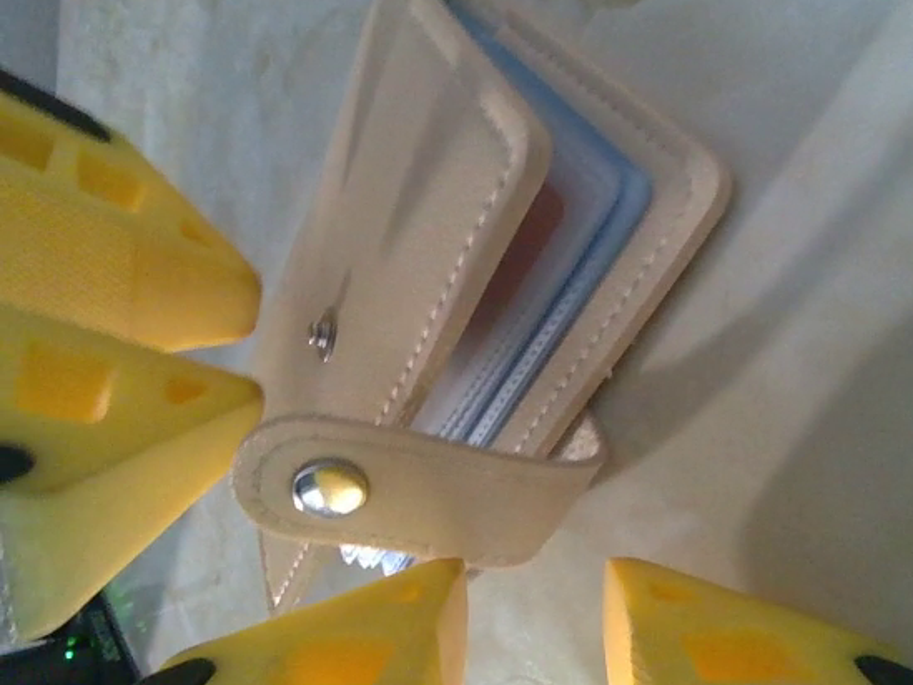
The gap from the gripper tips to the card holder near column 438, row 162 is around 6.1 cm.
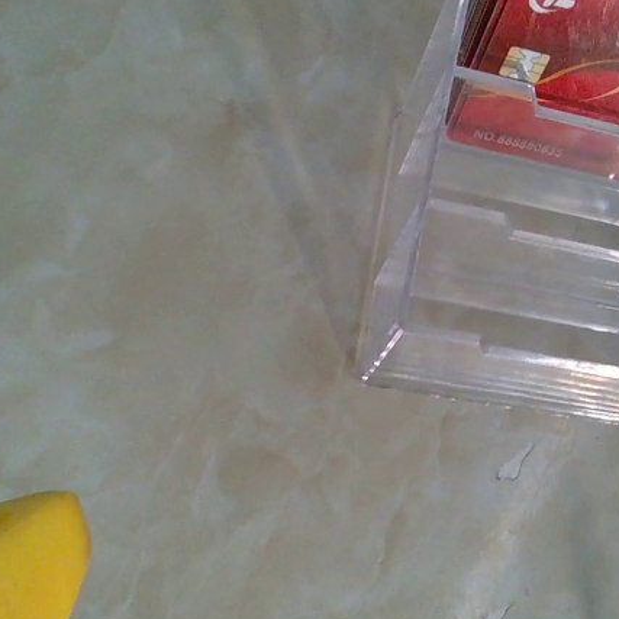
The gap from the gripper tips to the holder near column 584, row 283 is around 14.5 cm.
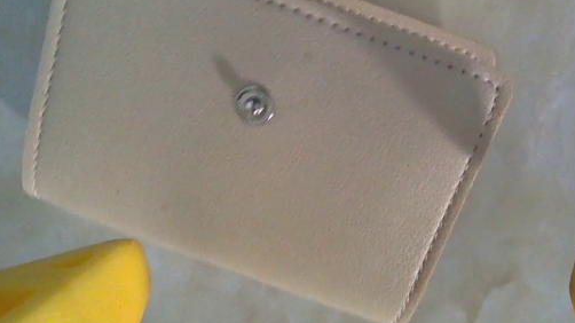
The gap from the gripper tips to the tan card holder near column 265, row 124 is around 3.7 cm.
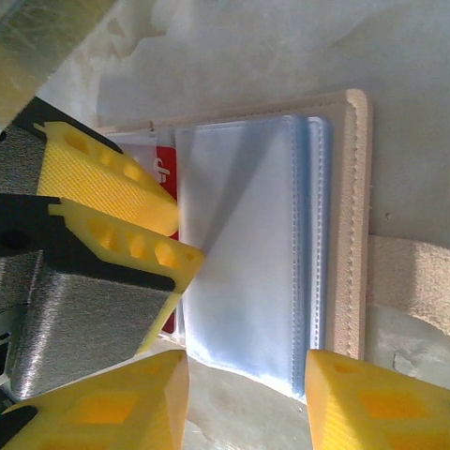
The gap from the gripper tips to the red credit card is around 9.5 cm.
